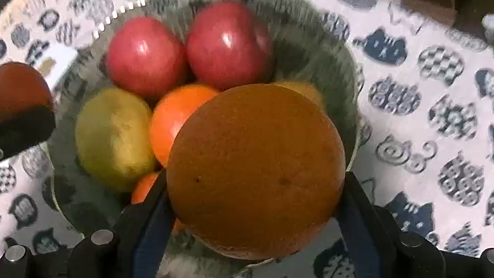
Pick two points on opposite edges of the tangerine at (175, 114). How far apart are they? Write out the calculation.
Real span ≈ 5.4 cm
Edge pixels: (151, 148), (198, 84)
Apparent span = √((198 − 151)² + (148 − 84)²) = 79 px
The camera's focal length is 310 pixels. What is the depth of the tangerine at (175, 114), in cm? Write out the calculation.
Depth = focal length × real span / apparent span = 310 × 5.4 / 79 = 21.2 cm
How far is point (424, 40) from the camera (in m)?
0.241
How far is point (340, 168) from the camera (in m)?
0.097
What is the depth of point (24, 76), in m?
0.123
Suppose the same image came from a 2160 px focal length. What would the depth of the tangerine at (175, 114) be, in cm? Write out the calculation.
Depth = focal length × real span / apparent span = 2160 × 5.4 / 79 = 147.6 cm
